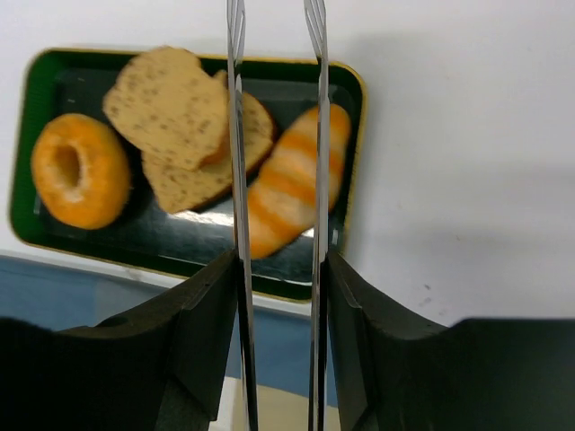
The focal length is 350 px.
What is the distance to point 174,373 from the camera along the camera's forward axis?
2.83 inches

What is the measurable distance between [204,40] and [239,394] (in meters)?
0.30

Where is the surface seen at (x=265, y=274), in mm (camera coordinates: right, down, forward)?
(-24, 50, 288)

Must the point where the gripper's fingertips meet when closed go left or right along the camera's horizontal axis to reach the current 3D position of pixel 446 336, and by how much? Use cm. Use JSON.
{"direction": "right", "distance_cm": 2.2}

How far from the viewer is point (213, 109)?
0.805 feet

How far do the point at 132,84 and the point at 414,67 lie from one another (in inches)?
8.52

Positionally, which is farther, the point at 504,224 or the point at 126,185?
the point at 126,185

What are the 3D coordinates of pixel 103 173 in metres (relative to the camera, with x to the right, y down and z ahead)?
(-0.154, -0.032, 0.281)

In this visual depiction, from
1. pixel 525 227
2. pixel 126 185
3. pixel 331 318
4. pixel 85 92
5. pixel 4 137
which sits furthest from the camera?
pixel 4 137

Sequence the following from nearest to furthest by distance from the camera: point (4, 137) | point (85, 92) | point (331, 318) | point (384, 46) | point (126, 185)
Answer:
1. point (331, 318)
2. point (384, 46)
3. point (126, 185)
4. point (85, 92)
5. point (4, 137)

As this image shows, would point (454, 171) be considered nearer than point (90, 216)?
Yes

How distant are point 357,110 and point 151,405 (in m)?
0.24

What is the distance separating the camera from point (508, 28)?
254 mm

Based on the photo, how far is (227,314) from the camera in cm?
12.4

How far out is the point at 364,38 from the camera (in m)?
0.28

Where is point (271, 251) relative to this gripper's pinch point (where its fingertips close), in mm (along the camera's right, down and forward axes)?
(-12, 11, 120)

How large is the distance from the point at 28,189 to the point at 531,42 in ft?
1.46

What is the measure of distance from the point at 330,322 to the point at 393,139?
186 mm

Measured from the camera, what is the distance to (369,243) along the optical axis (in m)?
0.27

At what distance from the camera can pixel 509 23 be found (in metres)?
0.25

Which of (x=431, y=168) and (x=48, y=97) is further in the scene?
(x=48, y=97)

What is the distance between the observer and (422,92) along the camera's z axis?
0.875 feet

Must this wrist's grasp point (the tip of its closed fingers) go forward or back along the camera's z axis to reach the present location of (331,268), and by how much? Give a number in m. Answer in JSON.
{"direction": "back", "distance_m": 0.026}

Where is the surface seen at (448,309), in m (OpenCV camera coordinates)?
(0.114, 0.072, 0.261)

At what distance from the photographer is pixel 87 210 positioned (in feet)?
0.94

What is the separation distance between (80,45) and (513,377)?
416mm

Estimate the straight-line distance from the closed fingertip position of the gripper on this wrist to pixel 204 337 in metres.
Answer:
0.06
